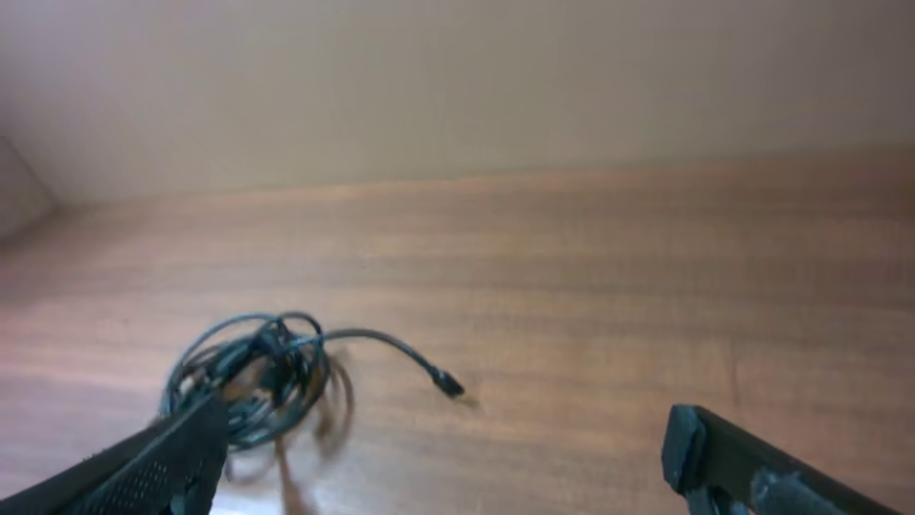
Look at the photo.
Input: What's the distance from the claw tips to the small plug at (443, 379)? Use mm. Digits only.
Output: 247
